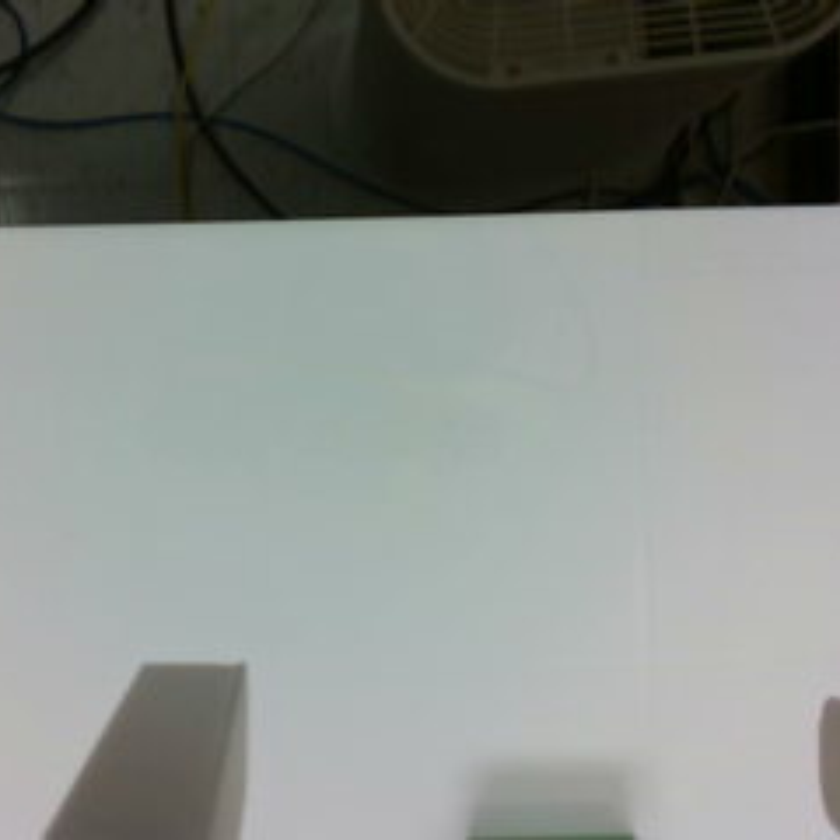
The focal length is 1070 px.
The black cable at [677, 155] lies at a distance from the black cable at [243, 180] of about 52.1 centimeters.
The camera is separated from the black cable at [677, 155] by 129.3 centimeters.
